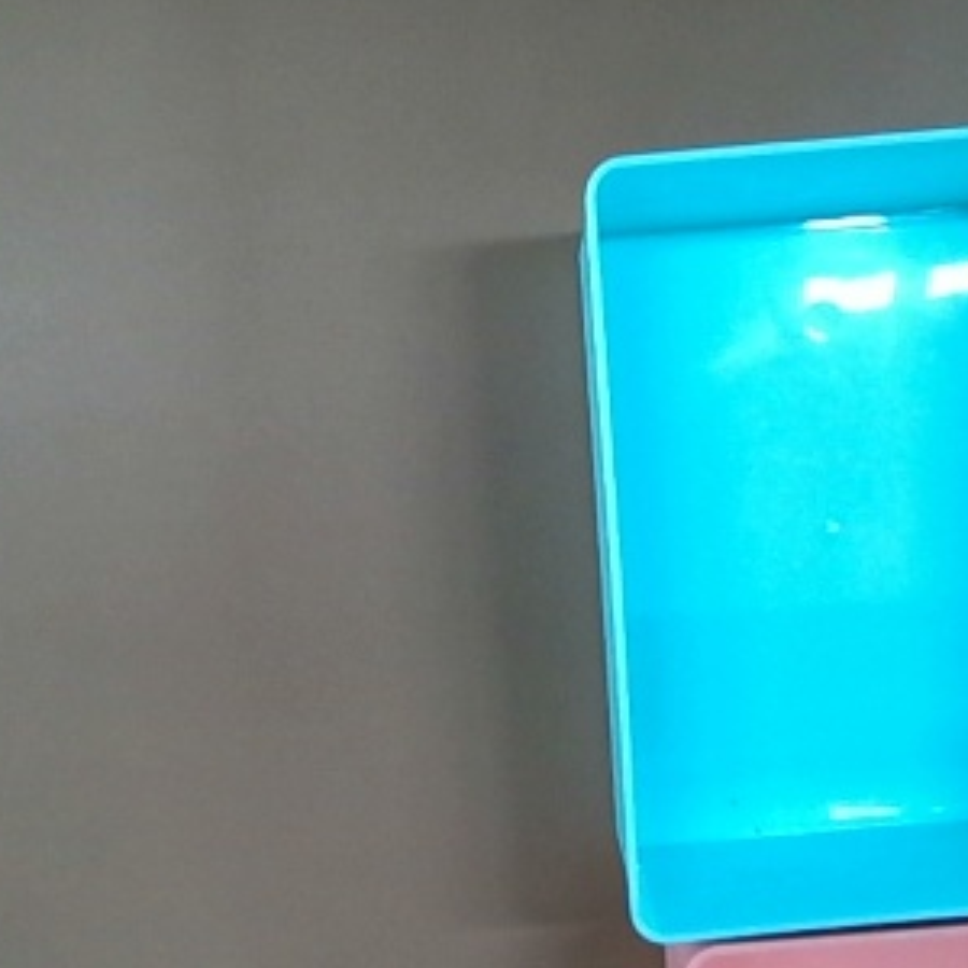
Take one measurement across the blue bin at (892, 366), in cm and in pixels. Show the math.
Physical span: about 32.4 cm
Opposite edges: (885, 137), (934, 916)
Span in the image = sqrt((934 - 885)^2 + (916 - 137)^2) = 781 px
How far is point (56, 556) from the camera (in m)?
0.606
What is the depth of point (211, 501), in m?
0.602
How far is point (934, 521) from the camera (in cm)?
59.9
